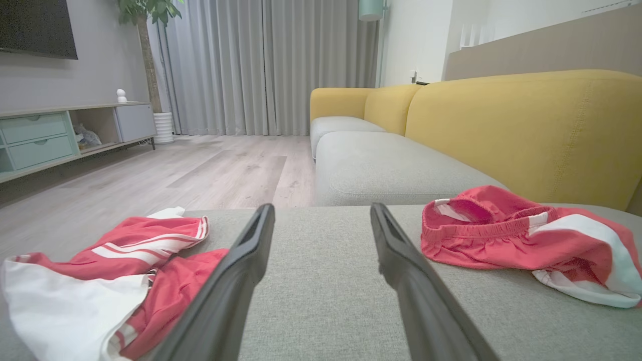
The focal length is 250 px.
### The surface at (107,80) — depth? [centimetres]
233.5

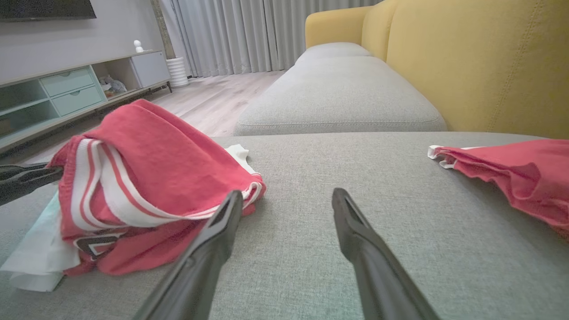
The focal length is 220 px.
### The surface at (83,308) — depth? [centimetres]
15.2

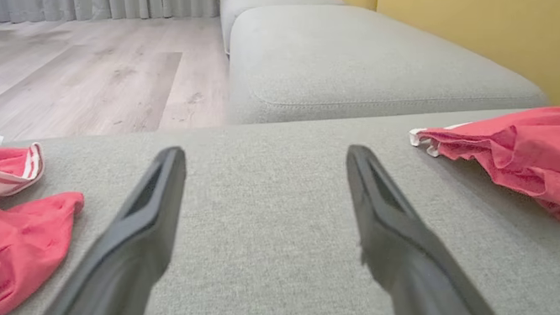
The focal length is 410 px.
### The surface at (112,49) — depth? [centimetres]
239.3

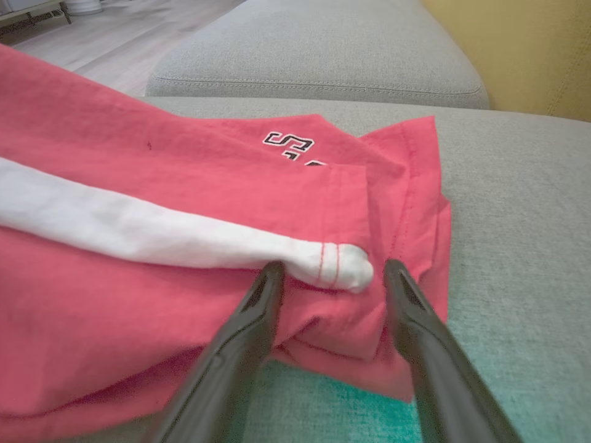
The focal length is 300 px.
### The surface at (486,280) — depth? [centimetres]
12.8

